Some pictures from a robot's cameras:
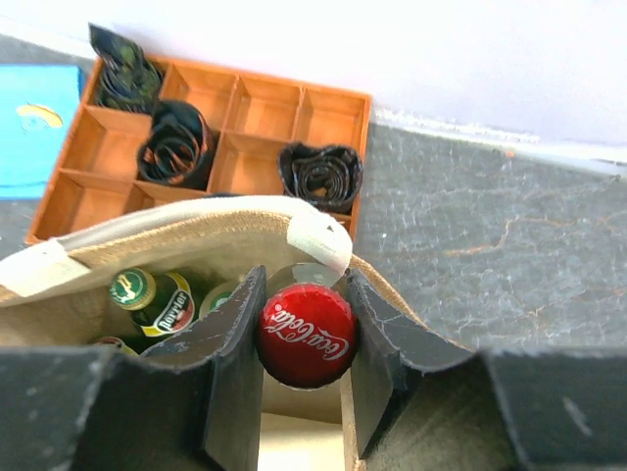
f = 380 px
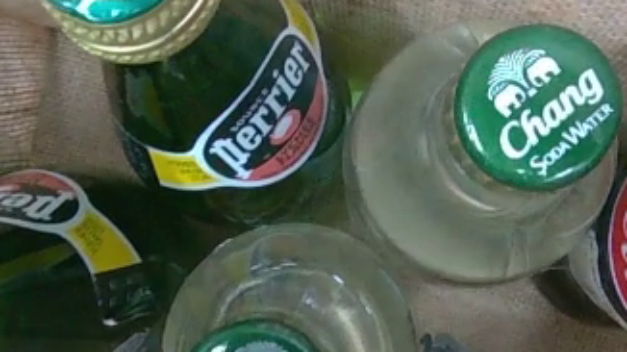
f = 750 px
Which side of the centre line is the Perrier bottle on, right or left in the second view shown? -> left
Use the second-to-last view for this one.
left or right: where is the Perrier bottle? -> left
